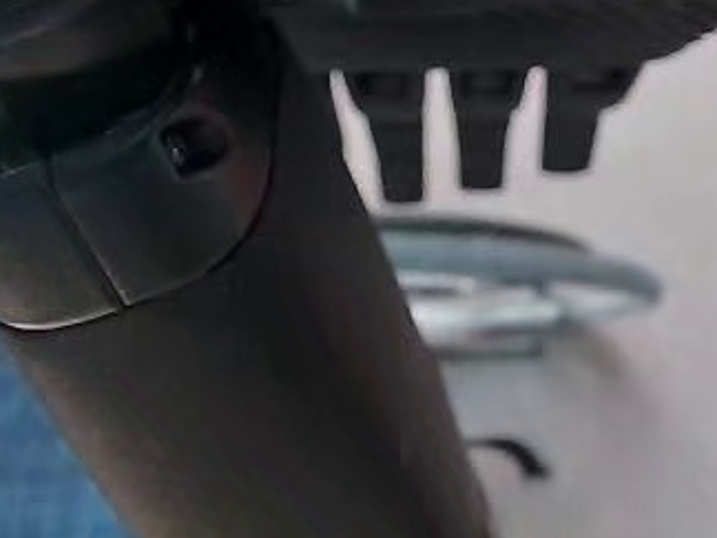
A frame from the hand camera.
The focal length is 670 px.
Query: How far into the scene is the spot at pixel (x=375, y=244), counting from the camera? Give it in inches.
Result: 2.9 in.
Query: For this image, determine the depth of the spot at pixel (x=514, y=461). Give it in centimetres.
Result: 72.5 cm.
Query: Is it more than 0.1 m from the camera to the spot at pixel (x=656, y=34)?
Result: No.
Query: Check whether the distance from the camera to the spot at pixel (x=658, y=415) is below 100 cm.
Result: Yes.
